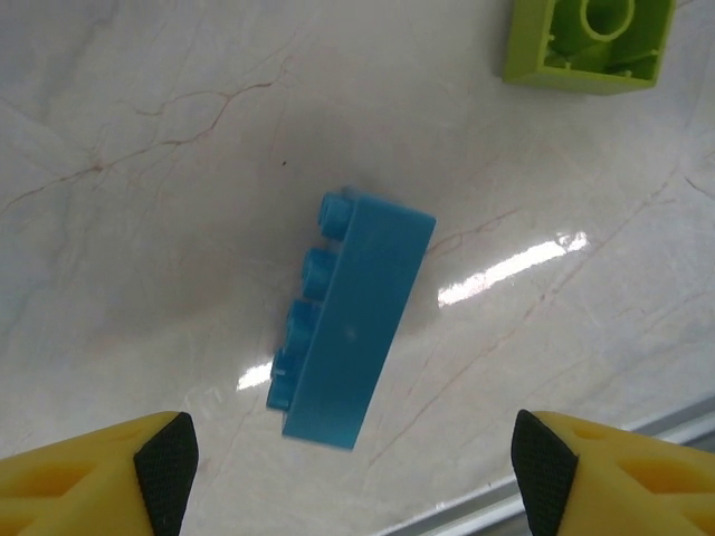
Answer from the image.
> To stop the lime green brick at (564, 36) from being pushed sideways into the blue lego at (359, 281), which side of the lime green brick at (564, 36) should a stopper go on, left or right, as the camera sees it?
Left
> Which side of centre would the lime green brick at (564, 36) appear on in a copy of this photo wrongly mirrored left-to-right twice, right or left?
Right
